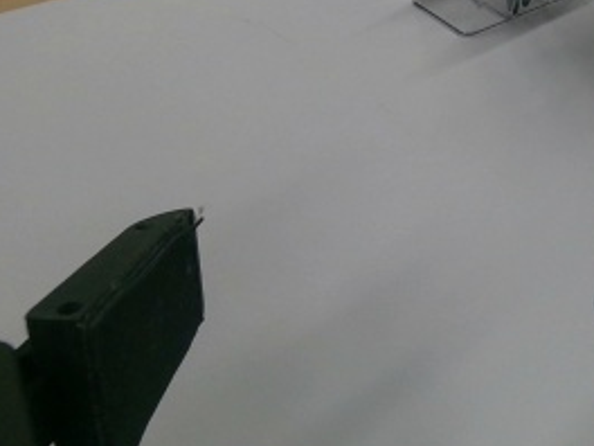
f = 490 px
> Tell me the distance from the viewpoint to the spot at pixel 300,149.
0.253 meters
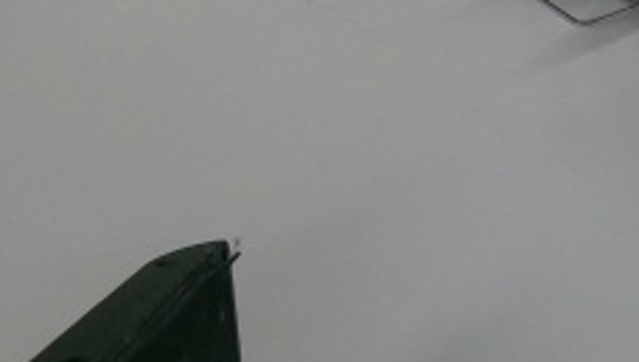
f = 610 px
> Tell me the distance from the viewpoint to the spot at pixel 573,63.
0.294 meters
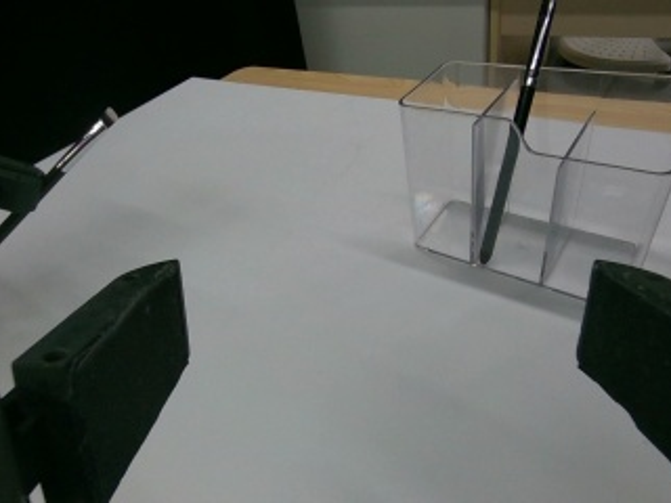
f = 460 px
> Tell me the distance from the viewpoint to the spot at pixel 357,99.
0.495 meters
